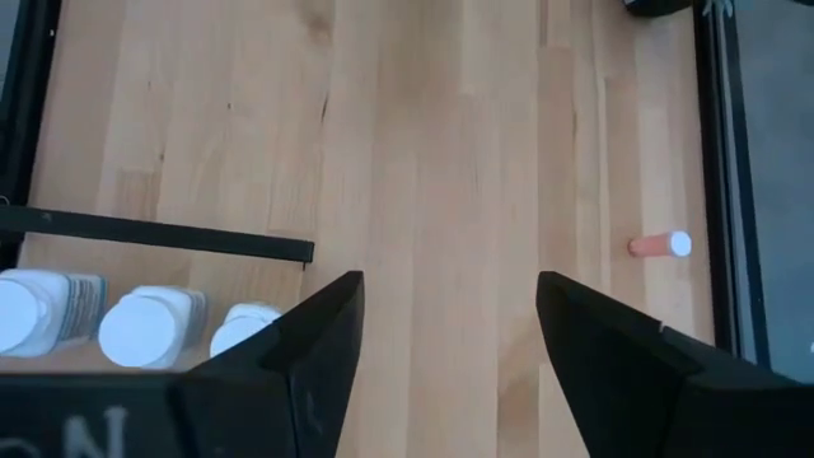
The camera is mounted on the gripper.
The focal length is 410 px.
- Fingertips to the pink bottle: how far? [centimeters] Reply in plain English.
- I'd put it at 42.2 cm.
